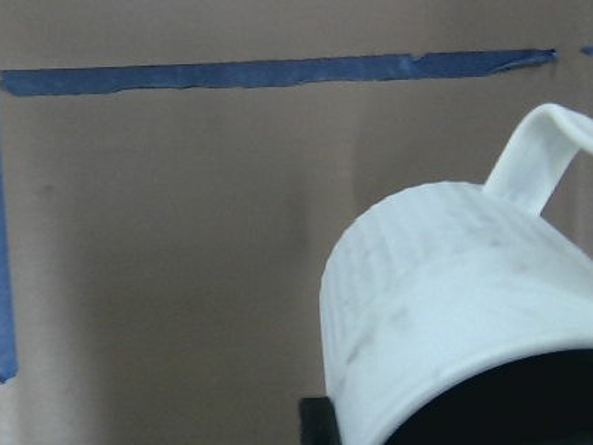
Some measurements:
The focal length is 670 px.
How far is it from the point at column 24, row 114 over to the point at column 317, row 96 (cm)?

Approximately 11.7cm

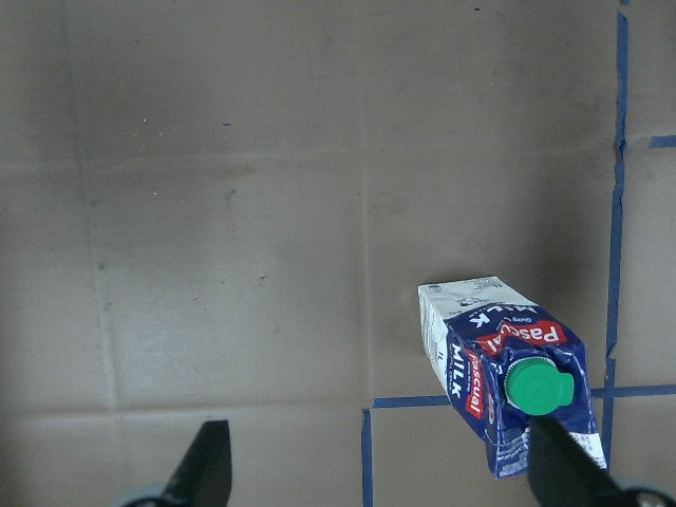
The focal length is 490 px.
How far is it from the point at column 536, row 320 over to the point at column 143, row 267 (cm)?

Approximately 34.0cm

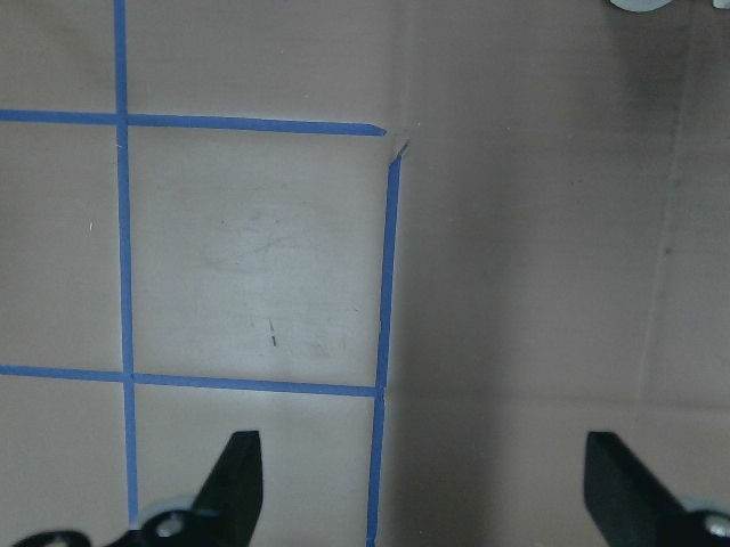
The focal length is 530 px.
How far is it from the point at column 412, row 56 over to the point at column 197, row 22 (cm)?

Approximately 17.9cm

